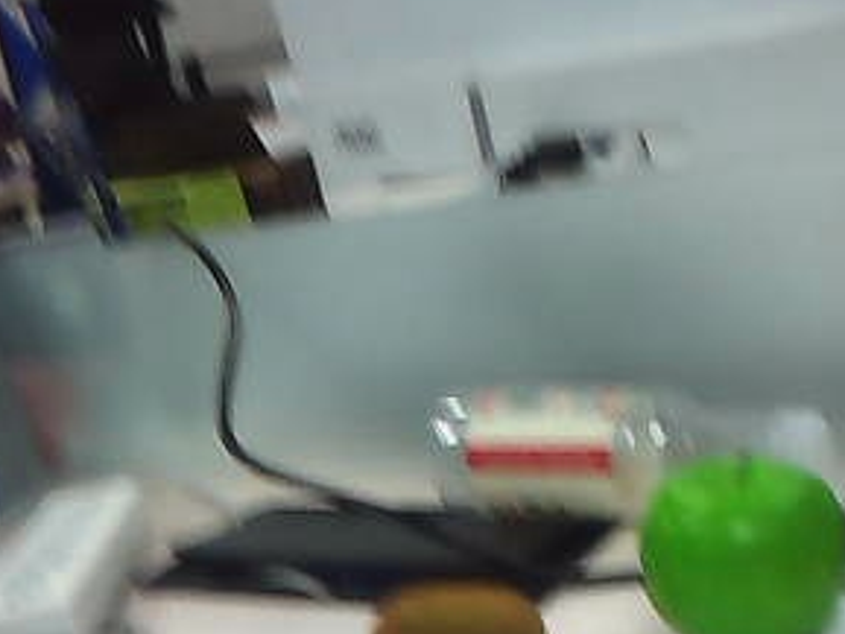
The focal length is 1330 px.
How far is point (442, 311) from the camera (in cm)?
74.6
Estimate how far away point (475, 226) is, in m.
0.711
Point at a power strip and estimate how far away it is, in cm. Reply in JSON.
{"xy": [42, 609], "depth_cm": 63.1}
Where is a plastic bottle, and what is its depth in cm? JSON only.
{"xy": [583, 448], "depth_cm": 65.0}
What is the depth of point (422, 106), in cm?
94.6
